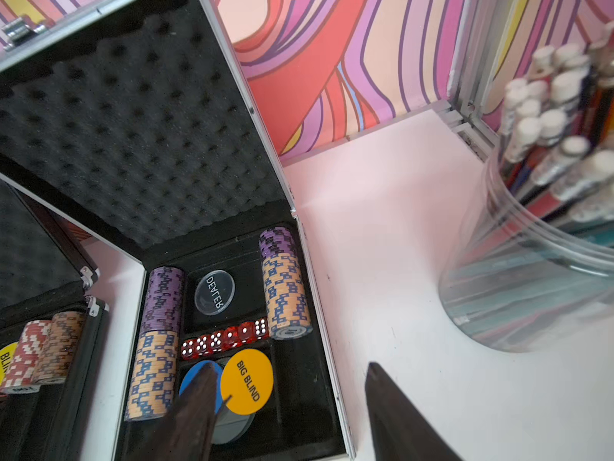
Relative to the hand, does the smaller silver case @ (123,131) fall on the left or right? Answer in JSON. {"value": "left"}
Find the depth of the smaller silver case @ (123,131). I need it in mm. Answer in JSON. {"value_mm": 223}
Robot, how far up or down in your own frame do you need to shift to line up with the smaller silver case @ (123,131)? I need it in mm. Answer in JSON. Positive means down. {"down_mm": -60}
